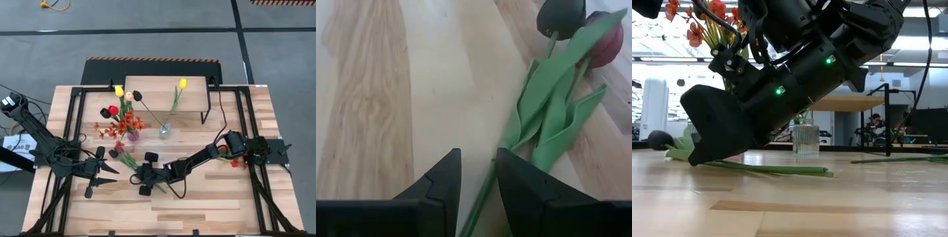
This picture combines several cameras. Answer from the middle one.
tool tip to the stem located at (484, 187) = 0.6 in.
